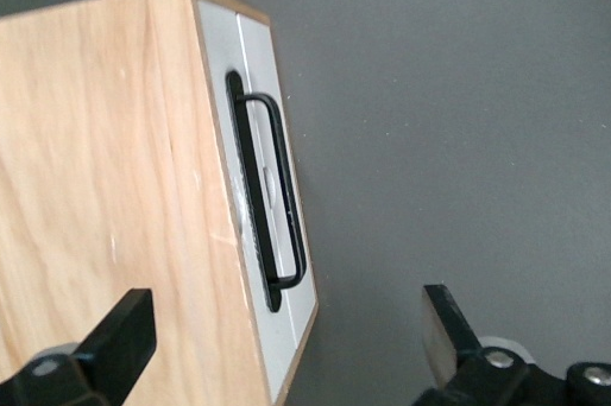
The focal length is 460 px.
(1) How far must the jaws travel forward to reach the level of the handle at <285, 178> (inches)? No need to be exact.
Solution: Roughly 8 inches ahead of the tips.
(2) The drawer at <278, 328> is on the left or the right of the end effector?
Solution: Left, that's it.
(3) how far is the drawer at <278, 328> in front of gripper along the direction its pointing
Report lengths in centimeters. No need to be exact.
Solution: That'd be 23 centimeters.
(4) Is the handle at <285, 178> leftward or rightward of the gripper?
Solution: Left, as far as I can tell.
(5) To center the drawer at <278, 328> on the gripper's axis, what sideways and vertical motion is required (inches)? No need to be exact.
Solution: It's 1 inch left and 5 inches down in the gripper's frame.
